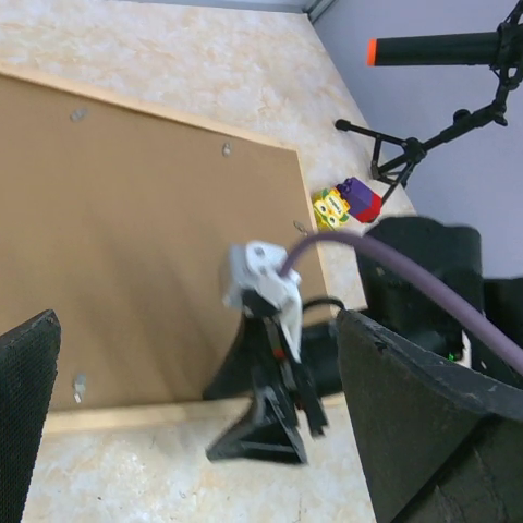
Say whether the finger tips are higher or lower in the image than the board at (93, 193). Lower.
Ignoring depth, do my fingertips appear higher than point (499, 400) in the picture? Yes.
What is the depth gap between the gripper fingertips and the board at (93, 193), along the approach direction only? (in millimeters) 266 mm.
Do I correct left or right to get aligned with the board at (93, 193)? Left.
